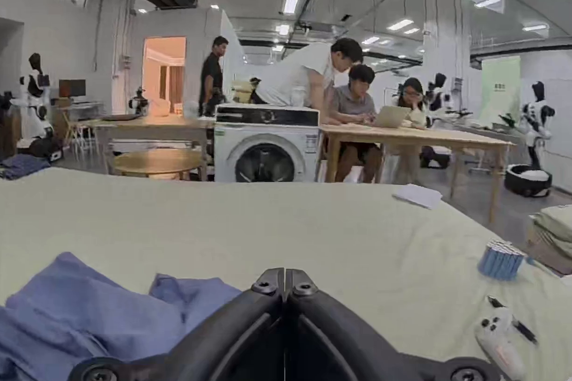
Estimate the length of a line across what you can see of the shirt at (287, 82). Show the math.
Actual span ≈ 60.6 cm
Edge pixels: (261, 98), (330, 58)
Apparent span = √((330 − 261)² + (98 − 58)²) = 80 px
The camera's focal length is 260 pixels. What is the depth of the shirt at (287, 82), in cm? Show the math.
Distance = focal length × actual span / apparent span = 260 × 60.6 / 80 = 196.9 cm
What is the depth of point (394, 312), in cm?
36.2
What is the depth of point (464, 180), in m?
3.328
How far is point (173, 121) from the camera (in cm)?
161.9
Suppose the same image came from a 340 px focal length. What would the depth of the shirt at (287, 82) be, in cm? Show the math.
Distance = focal length × actual span / apparent span = 340 × 60.6 / 80 = 257.6 cm
